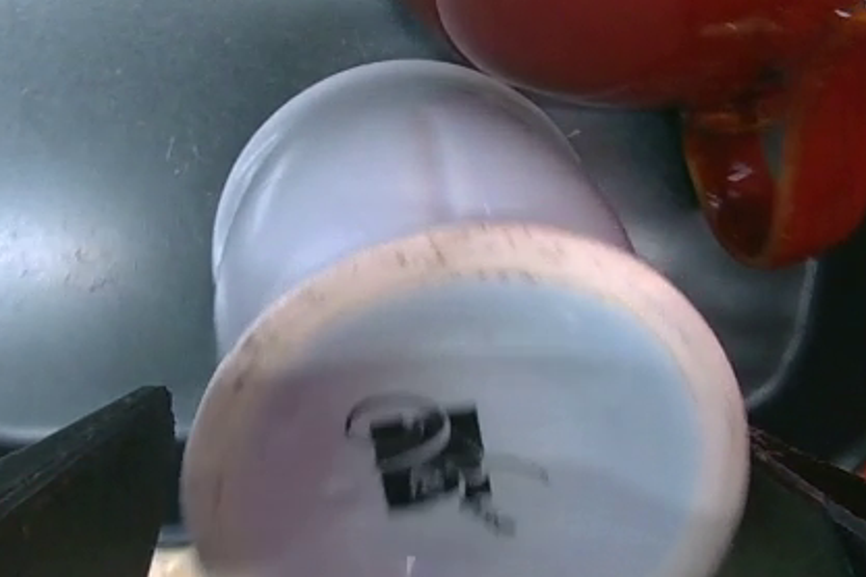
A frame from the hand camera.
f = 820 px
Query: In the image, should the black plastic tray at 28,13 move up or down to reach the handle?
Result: Down
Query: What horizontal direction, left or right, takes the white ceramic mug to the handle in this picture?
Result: Right
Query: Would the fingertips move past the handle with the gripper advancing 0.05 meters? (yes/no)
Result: Yes
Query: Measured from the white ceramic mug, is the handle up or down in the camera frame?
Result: Up
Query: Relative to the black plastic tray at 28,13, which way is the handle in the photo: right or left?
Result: Right
